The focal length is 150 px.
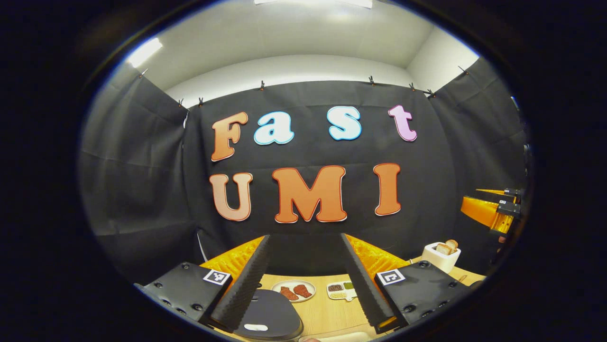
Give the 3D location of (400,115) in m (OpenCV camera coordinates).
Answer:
(0.566, -0.383, 0.696)

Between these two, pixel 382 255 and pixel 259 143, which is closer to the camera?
pixel 382 255

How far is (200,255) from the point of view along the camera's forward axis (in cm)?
78.2

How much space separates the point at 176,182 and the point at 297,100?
986 mm

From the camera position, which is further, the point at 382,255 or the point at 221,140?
the point at 221,140

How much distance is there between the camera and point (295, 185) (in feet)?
2.387

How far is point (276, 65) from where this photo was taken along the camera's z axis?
33.89 inches

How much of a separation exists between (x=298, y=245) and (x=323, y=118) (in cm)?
76.0

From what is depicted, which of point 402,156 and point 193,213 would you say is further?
point 193,213

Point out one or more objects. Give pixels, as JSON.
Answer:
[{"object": "wooden table", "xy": [327, 313]}]

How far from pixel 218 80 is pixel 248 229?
1.369 meters

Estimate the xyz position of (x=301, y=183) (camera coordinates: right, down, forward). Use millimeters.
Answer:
(-9, 53, 724)

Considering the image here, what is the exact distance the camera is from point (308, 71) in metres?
0.831

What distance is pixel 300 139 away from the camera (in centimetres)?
75.7

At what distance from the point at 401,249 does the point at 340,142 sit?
71.8cm

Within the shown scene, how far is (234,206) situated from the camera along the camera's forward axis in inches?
29.74

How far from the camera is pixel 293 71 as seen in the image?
84.5 cm

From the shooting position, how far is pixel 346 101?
0.755 metres
